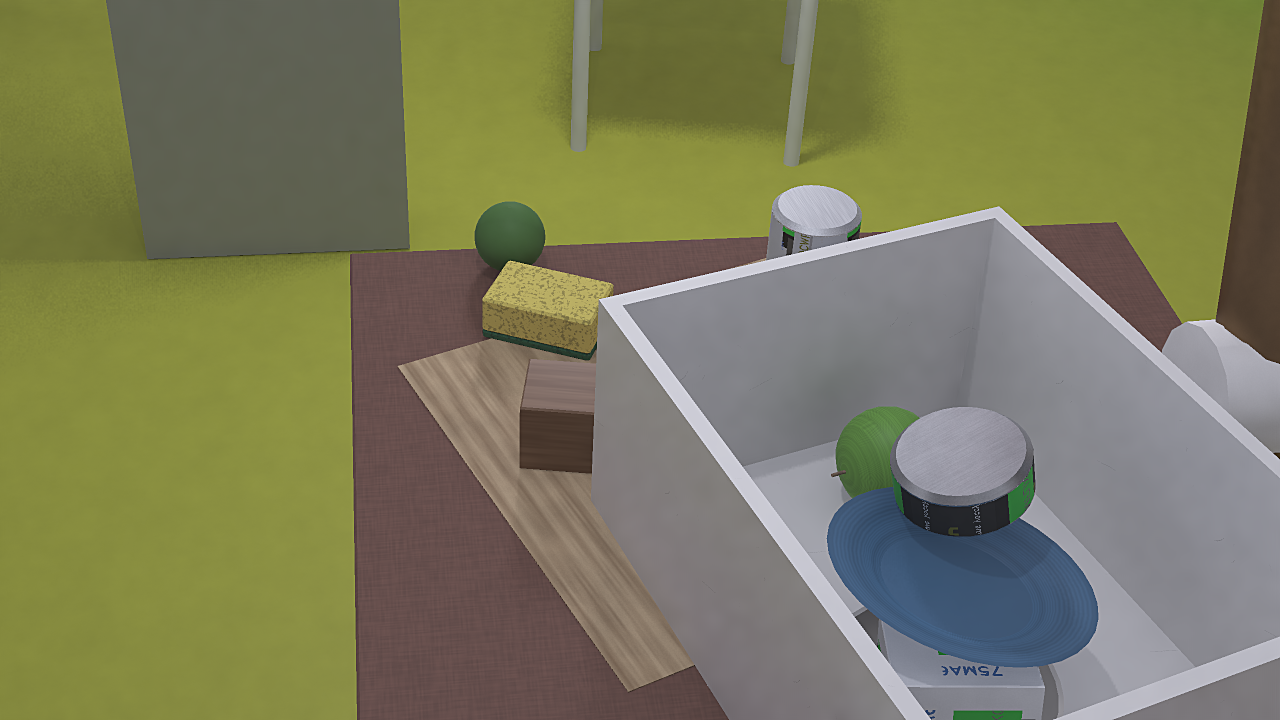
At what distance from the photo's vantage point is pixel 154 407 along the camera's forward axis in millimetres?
2421

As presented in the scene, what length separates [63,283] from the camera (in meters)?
2.64

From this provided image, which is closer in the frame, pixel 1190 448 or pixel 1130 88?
pixel 1190 448

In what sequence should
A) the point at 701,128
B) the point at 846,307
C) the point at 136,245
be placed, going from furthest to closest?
the point at 701,128
the point at 136,245
the point at 846,307

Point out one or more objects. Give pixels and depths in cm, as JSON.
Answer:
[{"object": "can", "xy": [963, 472], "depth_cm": 100.4}, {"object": "plate", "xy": [964, 585], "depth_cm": 100.0}]

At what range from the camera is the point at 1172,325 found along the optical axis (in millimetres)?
1359

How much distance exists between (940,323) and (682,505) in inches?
11.26

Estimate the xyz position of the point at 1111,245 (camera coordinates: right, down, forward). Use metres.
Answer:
(0.401, -0.097, 1.446)

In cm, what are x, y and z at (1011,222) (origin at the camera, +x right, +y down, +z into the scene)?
(25.1, -9.3, 115.1)

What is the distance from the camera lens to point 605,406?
1.09 m

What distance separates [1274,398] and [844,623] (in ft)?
1.24

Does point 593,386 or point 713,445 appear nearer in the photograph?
point 713,445

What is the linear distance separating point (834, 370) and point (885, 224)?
1748 mm

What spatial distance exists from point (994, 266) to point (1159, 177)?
2.02 metres

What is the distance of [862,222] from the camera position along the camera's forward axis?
2.89m

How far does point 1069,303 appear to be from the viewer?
109.9 centimetres

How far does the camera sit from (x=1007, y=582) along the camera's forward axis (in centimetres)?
101.2

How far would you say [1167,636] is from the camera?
1084 mm
